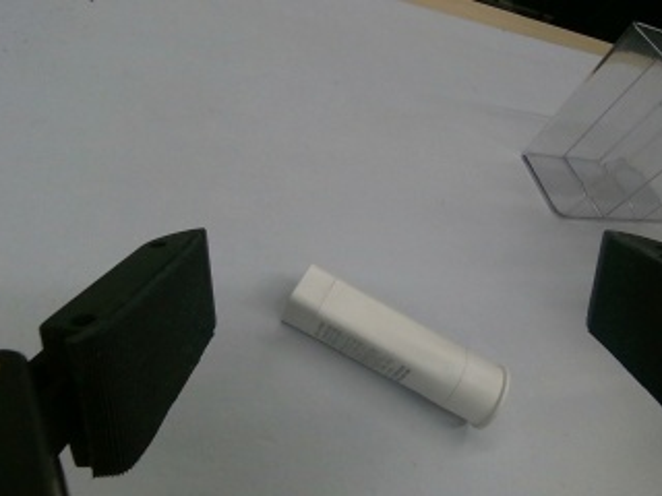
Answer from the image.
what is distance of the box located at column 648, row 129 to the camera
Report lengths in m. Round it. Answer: 0.23 m
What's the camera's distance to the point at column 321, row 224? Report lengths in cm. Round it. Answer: 22 cm
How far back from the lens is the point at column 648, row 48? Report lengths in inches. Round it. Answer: 9 in
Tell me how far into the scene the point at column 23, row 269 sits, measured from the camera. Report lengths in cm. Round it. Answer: 16 cm
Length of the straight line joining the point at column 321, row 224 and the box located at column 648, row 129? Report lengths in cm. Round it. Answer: 19 cm
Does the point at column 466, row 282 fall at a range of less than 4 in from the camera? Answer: no
